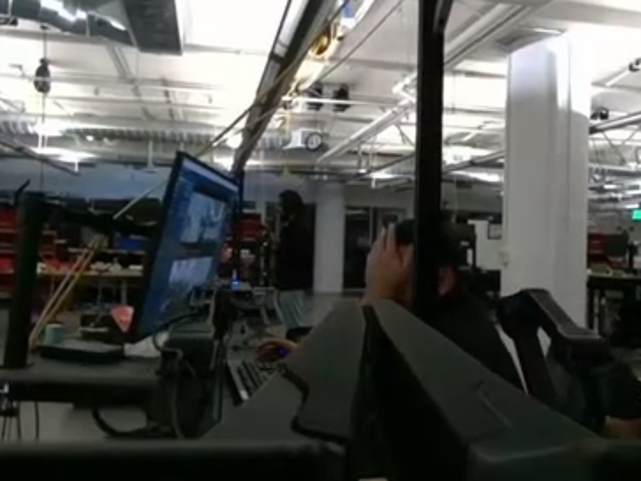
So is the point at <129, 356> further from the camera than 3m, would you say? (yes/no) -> No
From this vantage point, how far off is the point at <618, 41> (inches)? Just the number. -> 153.6
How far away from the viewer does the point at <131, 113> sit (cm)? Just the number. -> 522.4
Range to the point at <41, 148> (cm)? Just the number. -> 514.5
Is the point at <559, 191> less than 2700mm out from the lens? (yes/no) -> No
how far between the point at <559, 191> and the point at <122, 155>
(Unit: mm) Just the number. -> 3756
